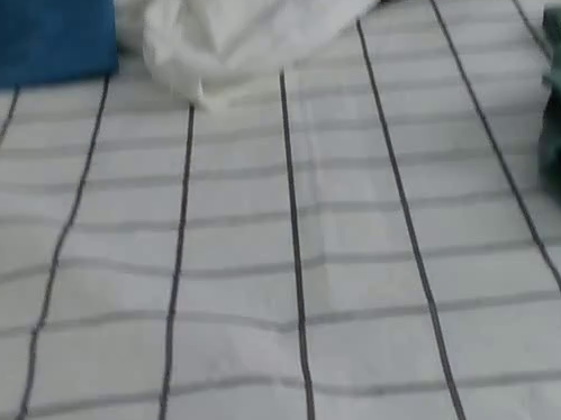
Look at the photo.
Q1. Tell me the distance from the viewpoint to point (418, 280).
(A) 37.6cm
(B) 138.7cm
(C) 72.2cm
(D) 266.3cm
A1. (A) 37.6cm

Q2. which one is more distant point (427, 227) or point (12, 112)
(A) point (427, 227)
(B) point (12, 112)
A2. (B) point (12, 112)

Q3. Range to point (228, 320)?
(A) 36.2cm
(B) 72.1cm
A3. (A) 36.2cm

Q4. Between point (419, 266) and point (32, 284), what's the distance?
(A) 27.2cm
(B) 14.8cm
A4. (B) 14.8cm

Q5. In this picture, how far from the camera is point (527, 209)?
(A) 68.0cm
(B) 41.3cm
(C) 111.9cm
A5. (B) 41.3cm

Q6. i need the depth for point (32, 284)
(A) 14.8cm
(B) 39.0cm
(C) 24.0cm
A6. (B) 39.0cm

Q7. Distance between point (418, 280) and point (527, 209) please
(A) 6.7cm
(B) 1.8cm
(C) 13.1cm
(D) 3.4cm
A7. (A) 6.7cm

